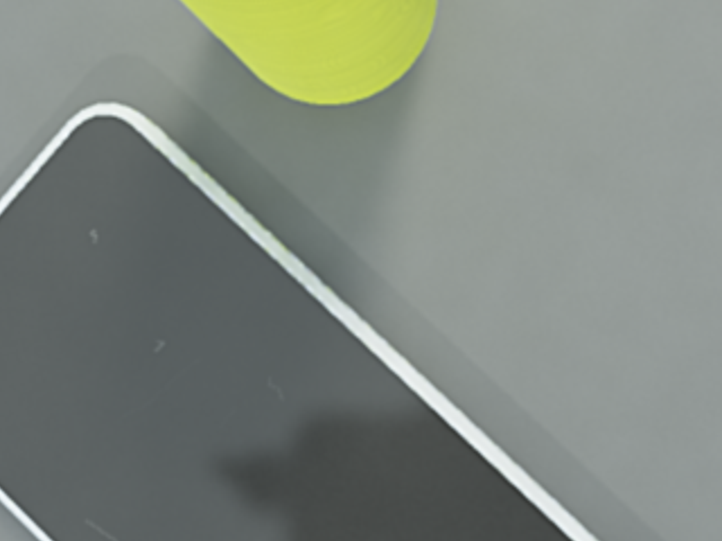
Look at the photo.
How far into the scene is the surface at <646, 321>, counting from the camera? 0.190 m
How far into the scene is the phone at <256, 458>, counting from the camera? 0.189 m
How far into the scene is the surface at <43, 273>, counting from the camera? 0.194 m
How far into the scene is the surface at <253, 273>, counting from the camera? 0.190 m
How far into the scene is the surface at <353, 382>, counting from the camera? 0.187 m
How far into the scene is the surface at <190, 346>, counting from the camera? 0.191 m
